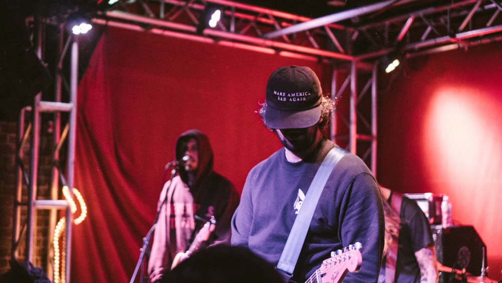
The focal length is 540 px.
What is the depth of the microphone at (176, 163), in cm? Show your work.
Edges: (166, 164), (190, 164)
Physical size across the view ≈ 26.7 cm
Size in pixels = 190 − 166 = 24 px
Depth = focal length × physical size ÷ size in pixels = 540 × 26.7 ÷ 24 = 600.8 cm
